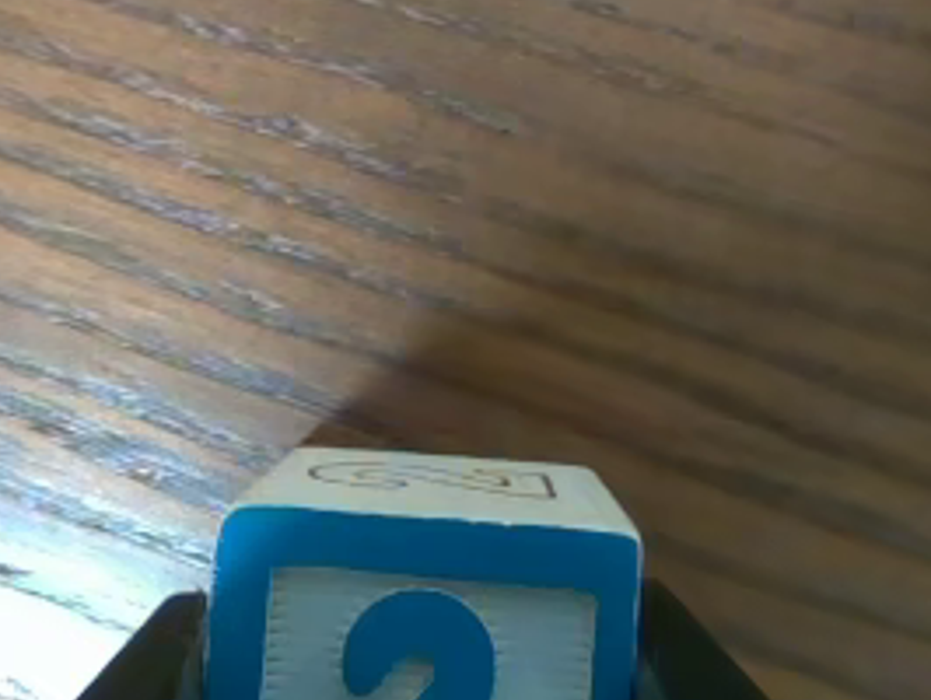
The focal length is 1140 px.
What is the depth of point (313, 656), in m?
0.08
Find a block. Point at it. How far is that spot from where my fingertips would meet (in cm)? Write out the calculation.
Where the fingertips would meet: at (393, 678), depth ≈ 9.5 cm
Block: at (425, 579), depth ≈ 7.8 cm
Ahead = object depth - fingertip depth = 7.8 - 9.5 = -1.7 cm
Right of the fingertips ≈ 0.2 cm
Down from the fingertips ≈ -1.3 cm
Total distance = √(ahead² + right² + down²) = √((-1.7)² + 0.2² + (-1.3)²) = 2.1 cm
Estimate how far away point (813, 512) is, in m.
0.11
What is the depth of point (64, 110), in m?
0.11
